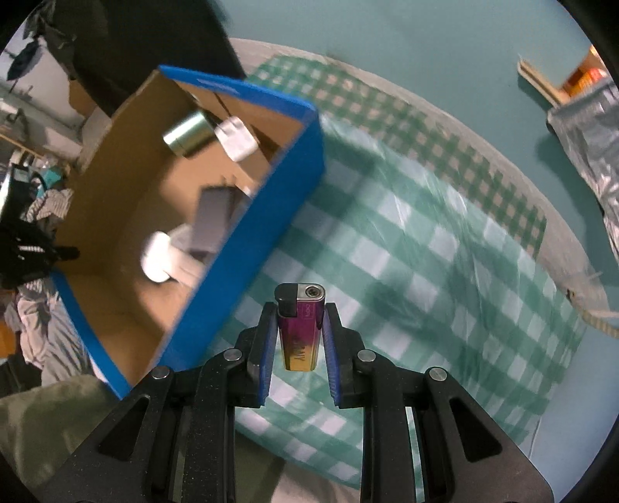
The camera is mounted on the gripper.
Q1. Estimate depth: point [124, 263].
A1. 0.286 metres.

Q2. Estimate depth: point [303, 141].
A2. 0.161 metres.

Q3. Estimate depth: point [448, 416].
A3. 0.044 metres.

Q4. Estimate depth: point [182, 64].
A4. 0.640 metres.

Q5. Estimate depth: point [339, 53].
A5. 0.563 metres.

Q6. Estimate depth: point [462, 127].
A6. 0.512 metres.

